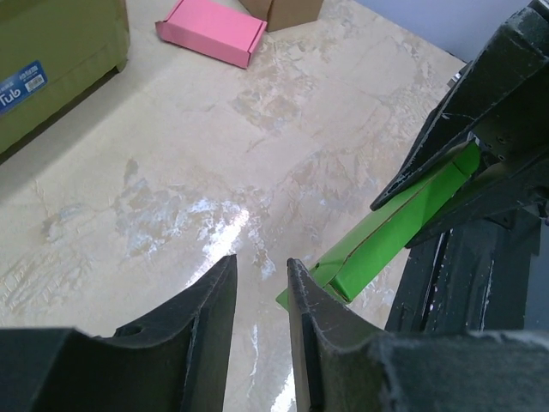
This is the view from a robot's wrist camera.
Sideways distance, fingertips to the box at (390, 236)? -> Close to 6.8 centimeters to the right.
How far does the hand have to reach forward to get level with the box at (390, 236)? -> Roughly 2.7 centimeters ahead of the tips.
